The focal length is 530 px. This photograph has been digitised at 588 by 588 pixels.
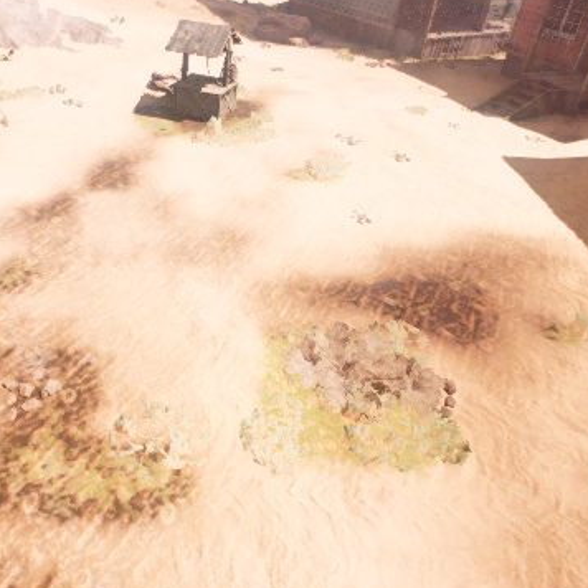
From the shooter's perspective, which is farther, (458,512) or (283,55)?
(283,55)

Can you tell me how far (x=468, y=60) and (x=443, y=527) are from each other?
20.8m

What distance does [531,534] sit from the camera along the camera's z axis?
591 cm

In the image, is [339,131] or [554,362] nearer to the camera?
[554,362]

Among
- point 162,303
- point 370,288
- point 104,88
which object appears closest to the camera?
point 162,303

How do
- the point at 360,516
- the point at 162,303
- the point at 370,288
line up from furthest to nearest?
the point at 370,288
the point at 162,303
the point at 360,516

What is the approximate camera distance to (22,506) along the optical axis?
16.7 ft

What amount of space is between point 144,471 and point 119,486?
1.01 feet

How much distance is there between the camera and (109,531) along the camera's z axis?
5.08 metres

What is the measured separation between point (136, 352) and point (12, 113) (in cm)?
1014

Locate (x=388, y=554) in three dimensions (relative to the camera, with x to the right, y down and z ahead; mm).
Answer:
(854, 2494, 5457)

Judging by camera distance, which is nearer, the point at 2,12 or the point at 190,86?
the point at 190,86

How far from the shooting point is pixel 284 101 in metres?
16.1

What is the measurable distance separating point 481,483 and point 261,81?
15.2 m

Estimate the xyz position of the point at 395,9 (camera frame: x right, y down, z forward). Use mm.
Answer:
(3993, -11749, 22089)

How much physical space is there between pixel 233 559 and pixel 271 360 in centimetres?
266

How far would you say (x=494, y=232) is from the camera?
10.9 metres

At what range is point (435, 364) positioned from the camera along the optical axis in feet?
25.1

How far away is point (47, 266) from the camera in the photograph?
322 inches

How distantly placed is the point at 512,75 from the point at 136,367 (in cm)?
1924

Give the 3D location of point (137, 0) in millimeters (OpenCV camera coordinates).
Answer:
(-7239, -13534, 22844)

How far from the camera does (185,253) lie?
29.7 ft

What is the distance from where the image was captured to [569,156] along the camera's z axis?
568 inches
